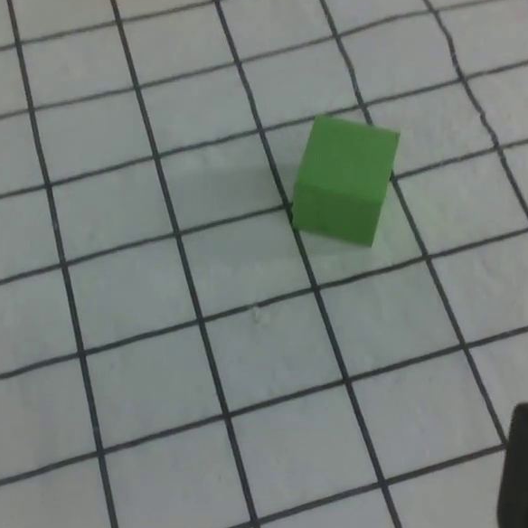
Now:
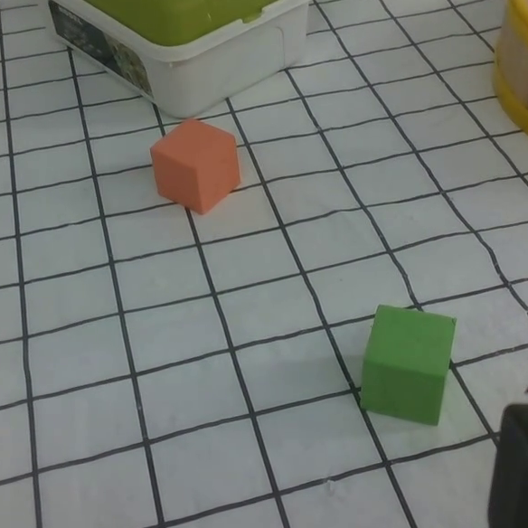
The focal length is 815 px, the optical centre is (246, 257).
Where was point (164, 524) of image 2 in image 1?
[83, 352]
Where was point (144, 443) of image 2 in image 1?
[61, 265]
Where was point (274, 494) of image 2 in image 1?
[198, 320]
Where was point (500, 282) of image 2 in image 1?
[455, 76]
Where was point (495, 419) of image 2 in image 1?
[431, 242]
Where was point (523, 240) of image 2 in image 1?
[486, 24]
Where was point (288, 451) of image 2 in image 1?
[214, 274]
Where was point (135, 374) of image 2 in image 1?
[49, 185]
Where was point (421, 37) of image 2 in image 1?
out of view
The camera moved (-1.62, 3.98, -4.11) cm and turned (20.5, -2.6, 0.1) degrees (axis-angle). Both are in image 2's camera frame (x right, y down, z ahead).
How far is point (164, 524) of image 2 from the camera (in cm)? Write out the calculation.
Match in image 1: (83, 352)
Lens distortion: small
Without the rotation = (83, 352) rotated by (-20.5, 2.6, -0.1) degrees = (105, 673)
Disparity in y = 673 - 524 = 149 px
Pixels from centre = 673 - 257 = 416 px
Depth = (focal length × move down - pixels from centre × move ahead) / disparity = (815 × 3.98 - 416 × (-4.11)) / 149 = (3243.7 - (-1709.76)) / 149 = 4953.46 / 149 = 33.2 cm
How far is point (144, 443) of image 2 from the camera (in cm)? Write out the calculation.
Match in image 1: (61, 265)
Lens distortion: small
Without the rotation = (61, 265) rotated by (-20.5, 2.6, -0.1) degrees = (88, 570)
Disparity in y = 570 - 443 = 127 px
Pixels from centre = 570 - 257 = 313 px
Depth = (focal length × move down - pixels from centre × move ahead) / disparity = (815 × 3.98 - 313 × (-4.11)) / 127 = (3243.7 - (-1286.43)) / 127 = 4530.13 / 127 = 35.7 cm
